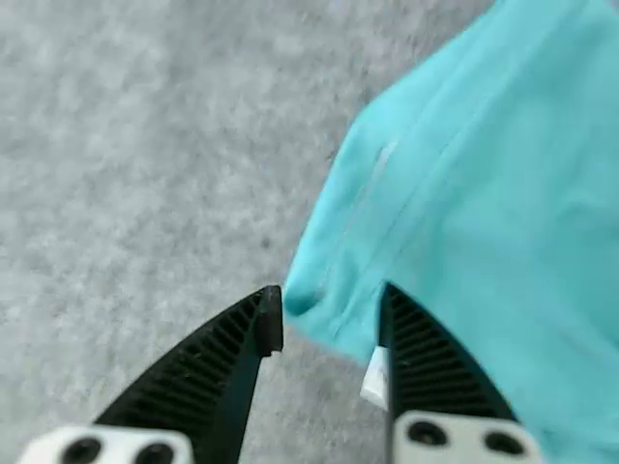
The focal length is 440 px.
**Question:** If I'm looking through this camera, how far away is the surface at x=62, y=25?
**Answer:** I'd estimate 5.3 inches.

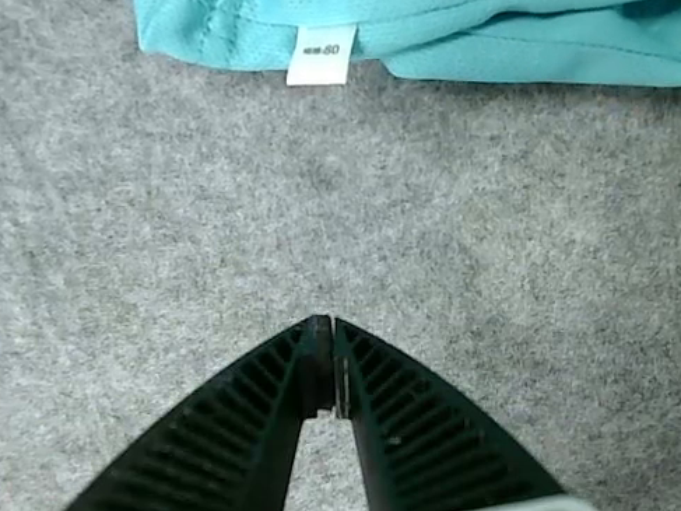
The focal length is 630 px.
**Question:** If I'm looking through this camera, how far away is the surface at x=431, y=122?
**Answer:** I'd estimate 6.8 inches.

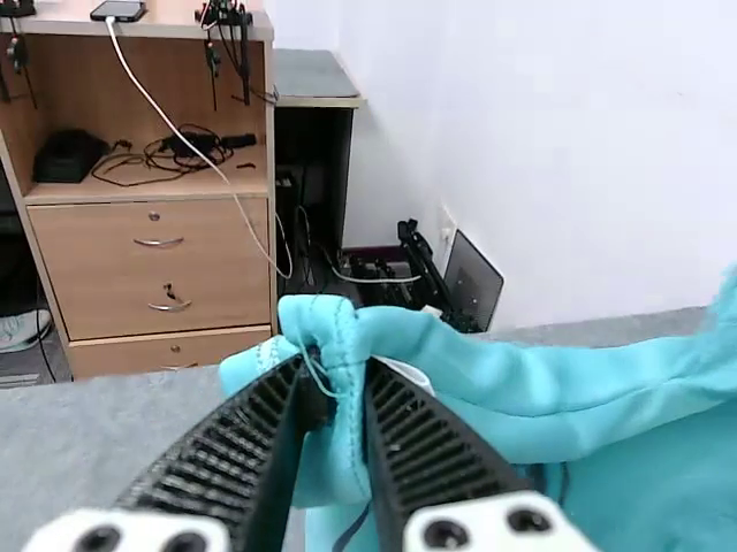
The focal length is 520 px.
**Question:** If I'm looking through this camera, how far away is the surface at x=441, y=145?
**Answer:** I'd estimate 49.6 inches.

